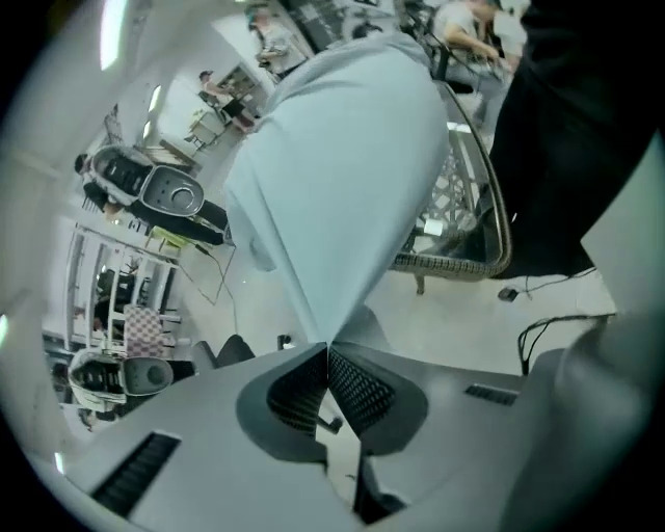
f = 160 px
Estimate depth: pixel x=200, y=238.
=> 1235 mm.
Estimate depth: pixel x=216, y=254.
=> 1601 mm.
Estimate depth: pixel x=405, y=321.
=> 729 mm.
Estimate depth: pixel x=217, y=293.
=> 1408 mm.
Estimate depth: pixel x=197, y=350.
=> 319 mm.
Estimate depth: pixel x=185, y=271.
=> 1912 mm.
